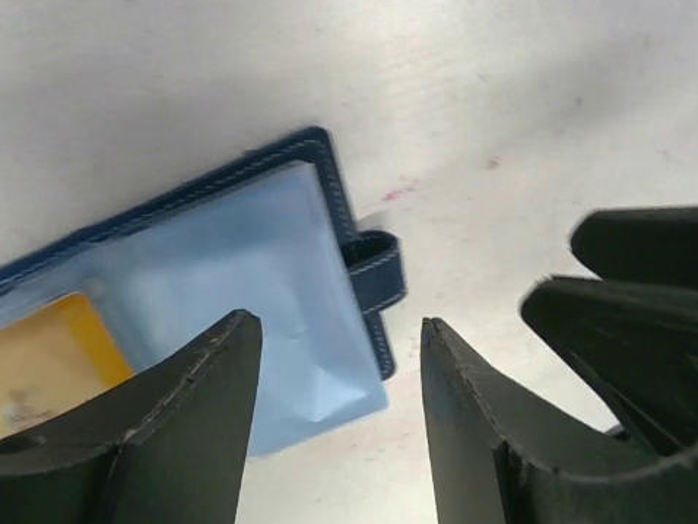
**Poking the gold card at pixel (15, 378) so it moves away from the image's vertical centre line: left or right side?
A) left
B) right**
B

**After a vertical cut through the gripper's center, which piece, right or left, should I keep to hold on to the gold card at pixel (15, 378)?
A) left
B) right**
A

